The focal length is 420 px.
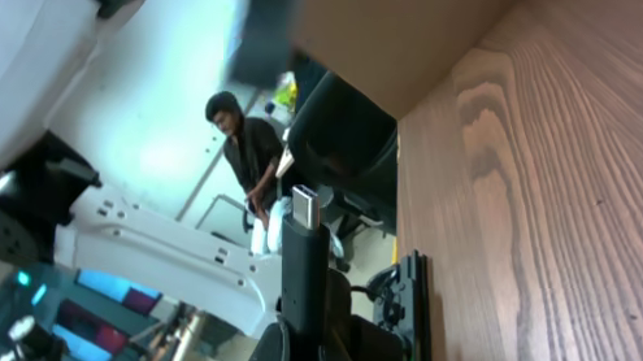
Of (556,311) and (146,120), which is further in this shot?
(146,120)

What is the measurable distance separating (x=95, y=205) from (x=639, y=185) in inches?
16.83

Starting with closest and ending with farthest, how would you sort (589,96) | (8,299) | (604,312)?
(604,312), (589,96), (8,299)

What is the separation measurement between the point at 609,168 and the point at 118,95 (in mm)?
3188

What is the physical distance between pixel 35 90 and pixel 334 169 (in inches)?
43.18

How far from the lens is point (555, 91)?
18.98 inches

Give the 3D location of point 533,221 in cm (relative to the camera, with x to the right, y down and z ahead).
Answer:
(20.0, 3.9, 40.6)

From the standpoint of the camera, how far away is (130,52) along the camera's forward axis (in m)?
2.891

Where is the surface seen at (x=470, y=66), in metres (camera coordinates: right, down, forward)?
(0.245, -0.187, 0.706)

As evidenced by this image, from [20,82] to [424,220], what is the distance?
47.4cm

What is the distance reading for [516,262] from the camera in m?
0.396

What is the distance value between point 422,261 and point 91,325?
1.766 metres

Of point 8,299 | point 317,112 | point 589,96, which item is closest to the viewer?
point 589,96

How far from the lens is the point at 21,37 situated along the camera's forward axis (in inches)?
9.09

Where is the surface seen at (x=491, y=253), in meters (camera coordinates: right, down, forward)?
(0.171, 0.074, 0.431)

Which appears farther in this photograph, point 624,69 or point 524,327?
point 624,69

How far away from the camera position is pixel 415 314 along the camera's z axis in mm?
442

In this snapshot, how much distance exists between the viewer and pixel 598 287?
1.036ft

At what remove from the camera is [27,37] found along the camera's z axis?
23.0cm

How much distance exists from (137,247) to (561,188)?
378mm

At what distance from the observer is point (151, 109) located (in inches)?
118.23

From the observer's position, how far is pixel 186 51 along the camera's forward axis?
9.425 feet

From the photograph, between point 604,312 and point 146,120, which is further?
point 146,120
